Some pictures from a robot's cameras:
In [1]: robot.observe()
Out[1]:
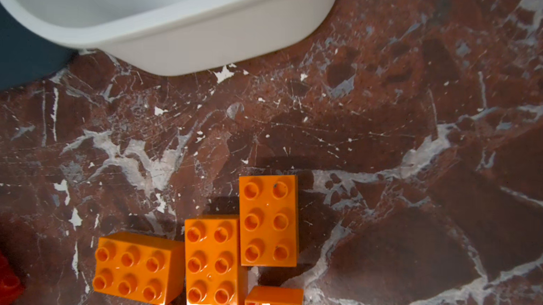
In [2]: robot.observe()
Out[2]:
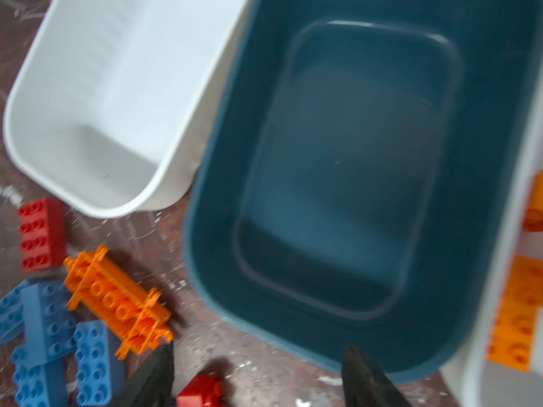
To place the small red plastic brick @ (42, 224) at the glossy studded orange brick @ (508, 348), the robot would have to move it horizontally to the right in the image.
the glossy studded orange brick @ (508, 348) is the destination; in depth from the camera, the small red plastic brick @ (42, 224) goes closer
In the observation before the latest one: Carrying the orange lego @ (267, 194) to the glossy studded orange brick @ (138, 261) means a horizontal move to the left in the frame.
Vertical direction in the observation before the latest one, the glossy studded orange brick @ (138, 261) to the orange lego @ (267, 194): up.
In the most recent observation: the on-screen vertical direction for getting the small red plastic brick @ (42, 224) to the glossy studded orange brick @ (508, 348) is down
